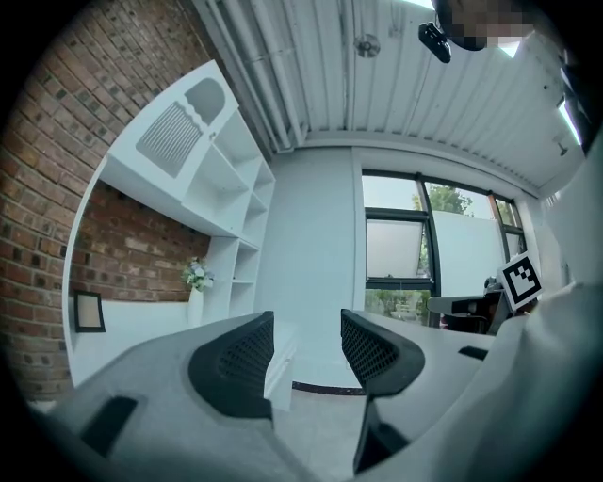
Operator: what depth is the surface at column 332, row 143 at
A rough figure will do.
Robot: 1.5 m
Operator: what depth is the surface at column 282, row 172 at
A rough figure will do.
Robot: 1.6 m
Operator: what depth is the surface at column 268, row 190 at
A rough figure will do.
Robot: 1.2 m
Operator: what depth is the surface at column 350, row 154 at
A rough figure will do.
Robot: 1.5 m
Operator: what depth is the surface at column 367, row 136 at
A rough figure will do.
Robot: 1.4 m
